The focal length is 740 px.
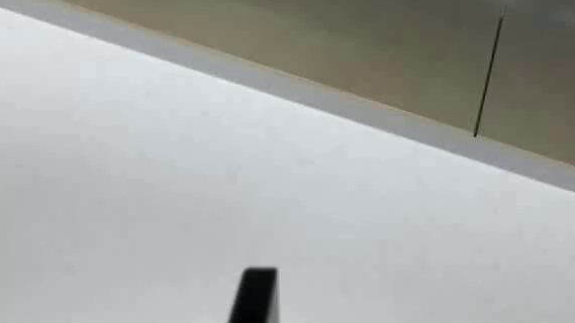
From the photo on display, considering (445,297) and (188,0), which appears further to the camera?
(188,0)

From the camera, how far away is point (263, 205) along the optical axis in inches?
21.30

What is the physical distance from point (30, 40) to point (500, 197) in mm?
347

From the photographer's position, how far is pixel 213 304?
587 mm

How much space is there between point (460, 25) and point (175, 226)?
1.698ft

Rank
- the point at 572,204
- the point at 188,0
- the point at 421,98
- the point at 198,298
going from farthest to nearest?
1. the point at 188,0
2. the point at 421,98
3. the point at 198,298
4. the point at 572,204

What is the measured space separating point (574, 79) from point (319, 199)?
42.9cm

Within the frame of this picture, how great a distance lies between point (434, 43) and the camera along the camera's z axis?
0.813 metres

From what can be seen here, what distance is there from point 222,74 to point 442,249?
0.642 feet

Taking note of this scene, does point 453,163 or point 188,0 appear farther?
point 188,0

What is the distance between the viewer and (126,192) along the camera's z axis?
572 mm

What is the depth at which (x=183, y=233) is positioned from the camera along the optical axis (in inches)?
22.49

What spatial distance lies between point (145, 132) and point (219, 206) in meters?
0.075

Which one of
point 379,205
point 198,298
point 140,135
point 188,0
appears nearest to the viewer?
point 379,205

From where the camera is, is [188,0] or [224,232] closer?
[224,232]

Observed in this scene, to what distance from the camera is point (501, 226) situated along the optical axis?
0.493 meters

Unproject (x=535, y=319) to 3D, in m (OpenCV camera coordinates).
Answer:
(0.176, 0.113, 0.510)

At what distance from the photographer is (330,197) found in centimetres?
52.3

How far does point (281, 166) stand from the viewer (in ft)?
1.724

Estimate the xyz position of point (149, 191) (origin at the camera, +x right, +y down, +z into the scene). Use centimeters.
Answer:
(-10.3, 2.3, 56.6)

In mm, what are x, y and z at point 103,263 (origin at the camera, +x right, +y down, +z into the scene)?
(-147, 83, 604)

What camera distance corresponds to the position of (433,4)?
100.8 centimetres

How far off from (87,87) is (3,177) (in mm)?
115
